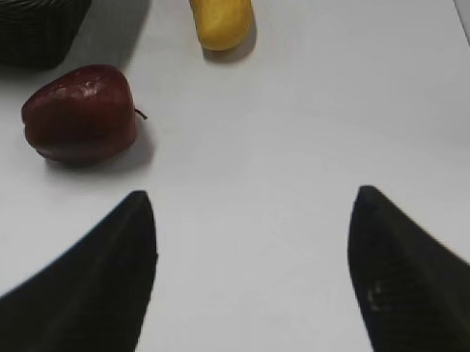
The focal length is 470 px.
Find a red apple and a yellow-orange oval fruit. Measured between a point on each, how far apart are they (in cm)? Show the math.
Red apple: pixel (79, 113), depth ≈ 33.8 cm
Yellow-orange oval fruit: pixel (221, 2), depth ≈ 45.3 cm
Difference in the image plane ≈ 14.3 cm
Depth difference = 45.3 - 33.8 = 11.5 cm
Total distance = sqrt(difference in the image plane^2 + depth difference^2) = sqrt(14.3^2 + 11.5^2) = 18.4 cm
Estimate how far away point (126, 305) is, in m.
0.095
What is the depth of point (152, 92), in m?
0.437
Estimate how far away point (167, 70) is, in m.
0.454
